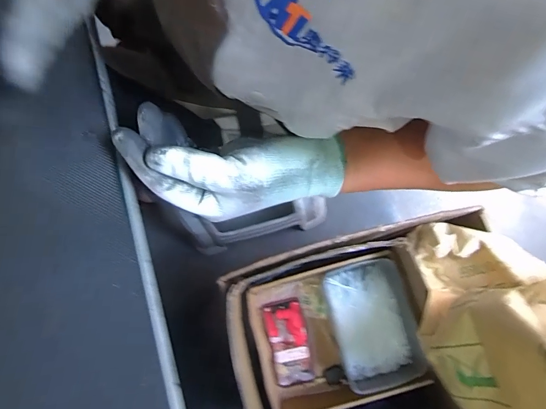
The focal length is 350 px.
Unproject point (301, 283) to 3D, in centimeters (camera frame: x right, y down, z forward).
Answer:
(5.9, 16.5, 73.7)

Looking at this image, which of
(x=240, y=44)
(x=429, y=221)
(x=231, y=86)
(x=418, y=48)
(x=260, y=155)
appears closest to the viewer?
(x=418, y=48)

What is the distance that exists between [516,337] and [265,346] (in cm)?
46.4

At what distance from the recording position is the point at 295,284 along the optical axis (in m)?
0.743

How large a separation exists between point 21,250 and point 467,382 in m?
0.523

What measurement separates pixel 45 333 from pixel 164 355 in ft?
0.292

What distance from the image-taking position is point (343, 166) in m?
0.281

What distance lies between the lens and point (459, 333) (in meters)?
0.451

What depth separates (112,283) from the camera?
0.264 metres

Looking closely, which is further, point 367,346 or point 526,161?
point 367,346

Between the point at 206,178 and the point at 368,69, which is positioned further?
the point at 206,178

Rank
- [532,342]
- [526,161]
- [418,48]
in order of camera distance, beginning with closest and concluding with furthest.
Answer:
[418,48], [526,161], [532,342]

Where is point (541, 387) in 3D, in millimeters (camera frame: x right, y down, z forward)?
(248, 169, 325)

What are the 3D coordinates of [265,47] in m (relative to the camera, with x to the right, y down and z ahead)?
(-0.004, -0.084, 0.188)

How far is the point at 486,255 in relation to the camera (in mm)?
668

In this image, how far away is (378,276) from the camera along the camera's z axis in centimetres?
73.2

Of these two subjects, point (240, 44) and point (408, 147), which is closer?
point (240, 44)

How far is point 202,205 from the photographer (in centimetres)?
27.2

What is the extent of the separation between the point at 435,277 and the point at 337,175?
1.770ft

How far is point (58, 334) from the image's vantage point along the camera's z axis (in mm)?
256

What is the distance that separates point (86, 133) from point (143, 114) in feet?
0.200

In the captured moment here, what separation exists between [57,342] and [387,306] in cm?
61.3

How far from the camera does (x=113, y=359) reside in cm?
25.2
